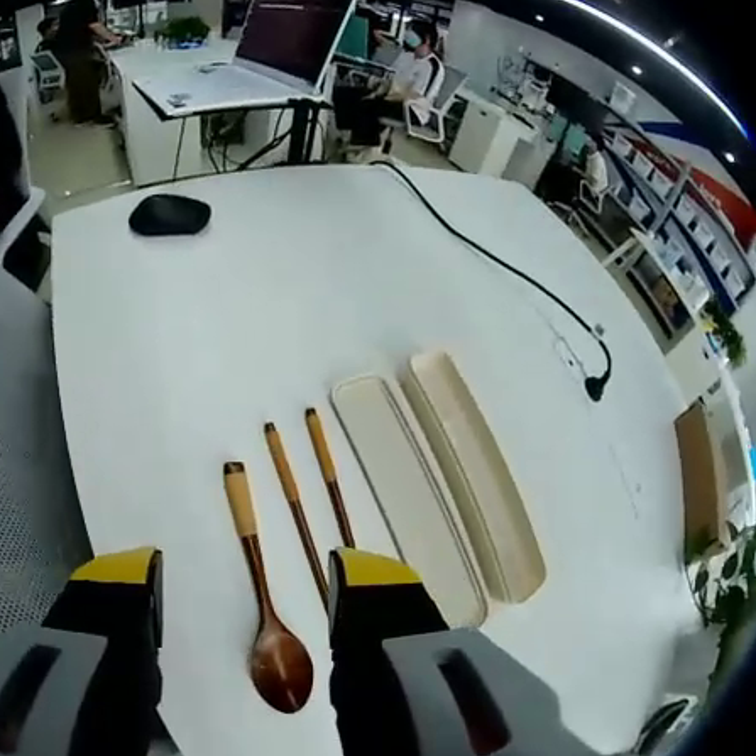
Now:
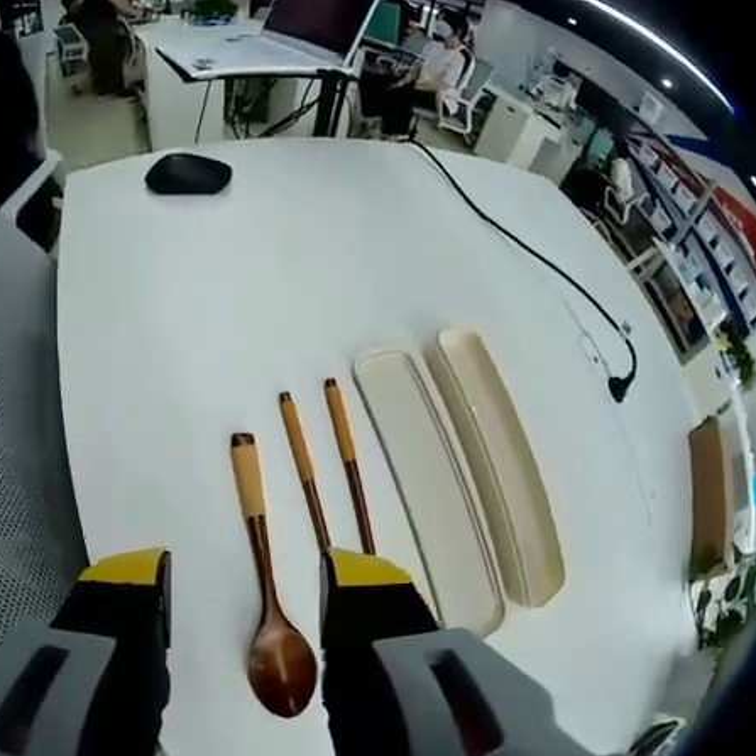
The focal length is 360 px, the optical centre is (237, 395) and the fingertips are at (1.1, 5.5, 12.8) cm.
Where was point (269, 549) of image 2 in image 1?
[263, 564]
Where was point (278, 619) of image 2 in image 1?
[275, 625]
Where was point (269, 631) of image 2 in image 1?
[268, 635]
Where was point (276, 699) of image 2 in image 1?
[278, 696]
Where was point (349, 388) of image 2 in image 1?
[328, 415]
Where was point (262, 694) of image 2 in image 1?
[265, 691]
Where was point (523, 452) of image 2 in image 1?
[495, 461]
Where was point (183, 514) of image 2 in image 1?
[183, 537]
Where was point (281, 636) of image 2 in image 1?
[278, 640]
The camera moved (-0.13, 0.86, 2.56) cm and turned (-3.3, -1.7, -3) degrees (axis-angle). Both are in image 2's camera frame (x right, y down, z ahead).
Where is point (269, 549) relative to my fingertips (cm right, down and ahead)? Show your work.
Match in image 1: (263, 564)
Lens distortion: small
Without the rotation = (263, 564) rotated by (3.3, 1.7, 3) degrees = (265, 541)
Parallax in y = 541 - 549 = -8 px, too small to triangulate
Depth ≈ 20.3 cm
Right of the camera ≈ 2.0 cm
Down from the camera ≈ 9.3 cm
Offset = (right, down, depth) - fingertips = (2.0, 9.3, 20.3) - (1.1, 5.5, 12.8) = (0.9, 3.8, 7.5) cm
Between the fingers? no
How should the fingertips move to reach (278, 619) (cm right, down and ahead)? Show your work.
Match in image 1: (275, 625)
Lens distortion: too large to triangulate
Depth ≈ 18.0 cm
Right of the camera ≈ 2.4 cm
Down from the camera ≈ 13.2 cm
Offset = (right, down, depth) - fingertips = (2.4, 13.2, 18.0) - (1.1, 5.5, 12.8) = (1.3, 7.7, 5.2) cm
Between the fingers? no
